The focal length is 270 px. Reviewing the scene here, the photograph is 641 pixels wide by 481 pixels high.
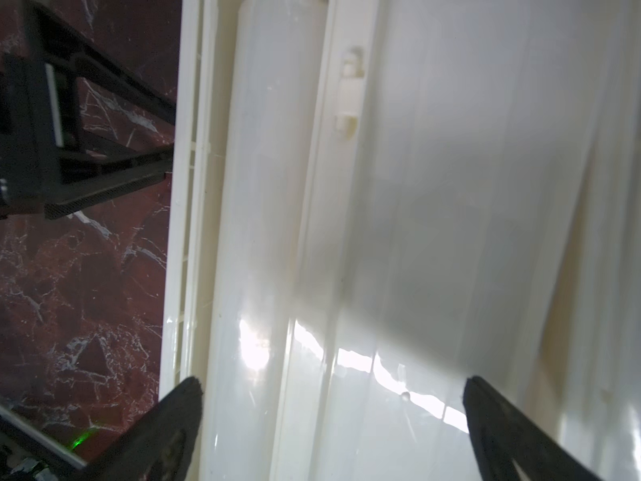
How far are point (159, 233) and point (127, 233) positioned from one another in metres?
0.04

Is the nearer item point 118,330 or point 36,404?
point 118,330

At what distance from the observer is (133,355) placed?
0.27m

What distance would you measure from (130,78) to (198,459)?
232mm

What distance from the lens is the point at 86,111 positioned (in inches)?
9.91

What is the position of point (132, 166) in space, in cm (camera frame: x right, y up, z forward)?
(-8.6, 3.2, 12.7)

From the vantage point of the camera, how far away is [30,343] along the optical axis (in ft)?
1.01

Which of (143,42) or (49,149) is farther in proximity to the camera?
(143,42)

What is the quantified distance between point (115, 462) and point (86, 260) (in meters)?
0.28

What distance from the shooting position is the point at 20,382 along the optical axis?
1.053ft

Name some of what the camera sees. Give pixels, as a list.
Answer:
- glossy white plastic wrap roll (270, 217)

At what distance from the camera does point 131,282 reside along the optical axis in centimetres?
25.8

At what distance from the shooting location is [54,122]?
103 millimetres

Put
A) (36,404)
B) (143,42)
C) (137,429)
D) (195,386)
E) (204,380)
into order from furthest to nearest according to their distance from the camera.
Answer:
(36,404), (143,42), (204,380), (195,386), (137,429)

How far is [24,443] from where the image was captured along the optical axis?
0.32 meters

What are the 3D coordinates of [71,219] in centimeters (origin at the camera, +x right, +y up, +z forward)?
(-24.0, 1.9, 27.1)

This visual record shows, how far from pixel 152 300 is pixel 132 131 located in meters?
0.14

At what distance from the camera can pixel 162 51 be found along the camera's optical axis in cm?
22.2
